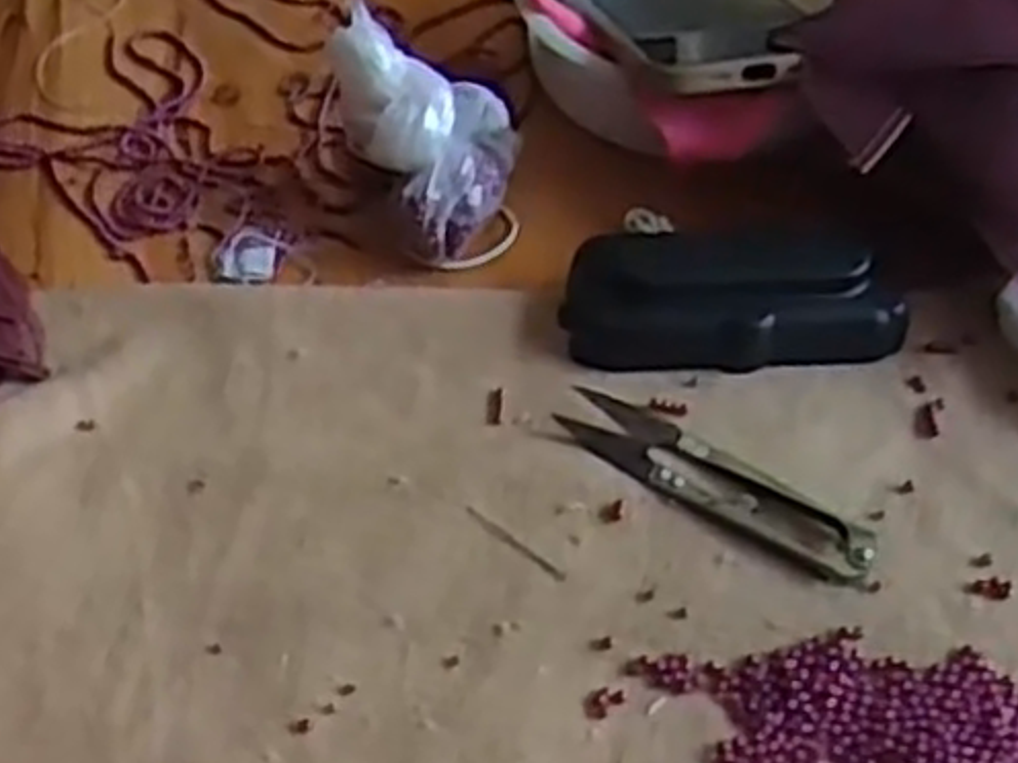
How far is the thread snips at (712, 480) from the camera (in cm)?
42.4
